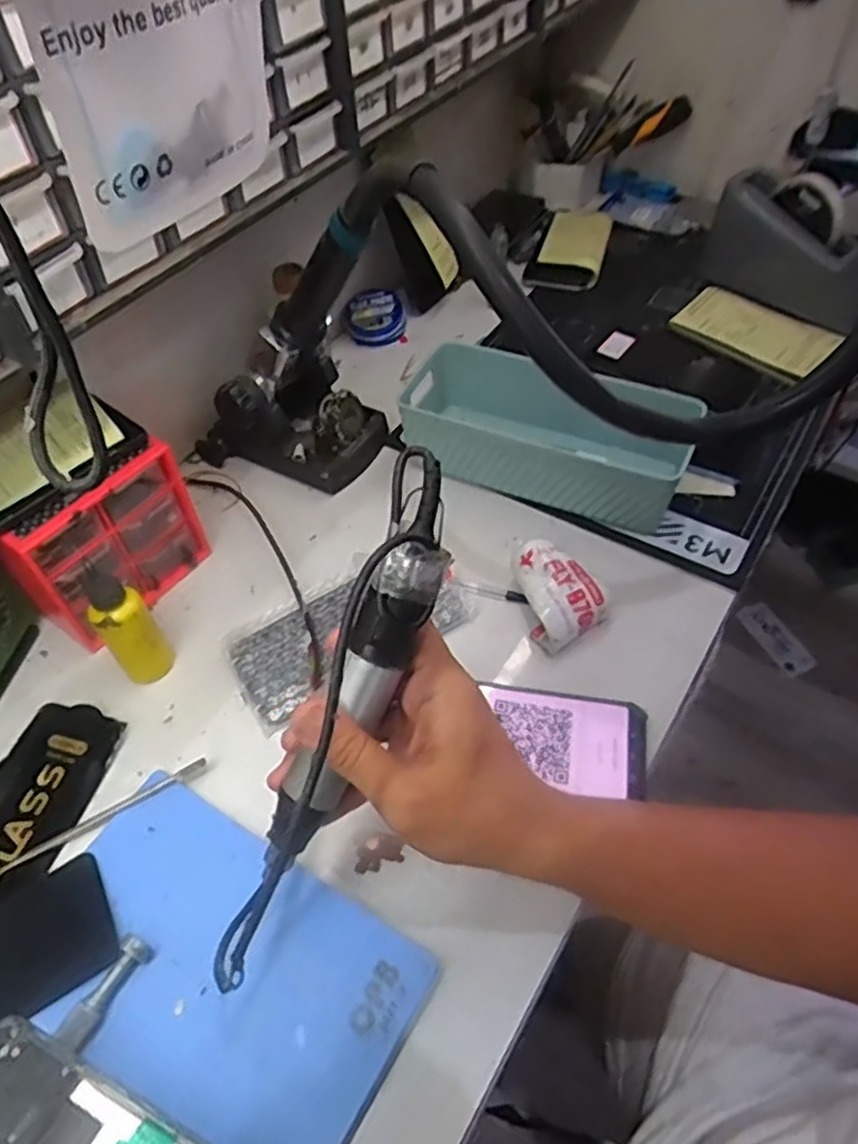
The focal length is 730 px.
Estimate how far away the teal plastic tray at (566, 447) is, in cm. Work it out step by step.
Endpoints: (405, 390), (685, 472)
True size ≈ 25.5 cm
Size in pixels = sqrt((685 - 405)^2 + (472 - 390)^2) = 292 px
Depth = focal length * true size / size in pixels = 730 * 25.5 / 292 = 63.8 cm
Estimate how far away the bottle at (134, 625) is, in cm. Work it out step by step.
Endpoints: (85, 570), (163, 678)
True size ≈ 9.2 cm
Size in pixels = sqrt((163 - 85)^2 + (678 - 570)^2) = 133 px
Depth = focal length * true size / size in pixels = 730 * 9.2 / 133 = 50.5 cm
